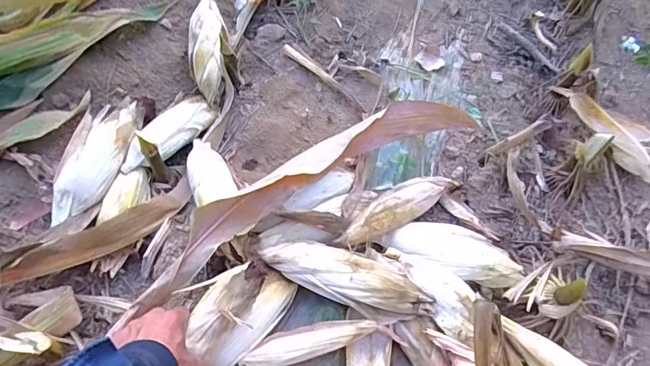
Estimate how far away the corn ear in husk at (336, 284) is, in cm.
65.7
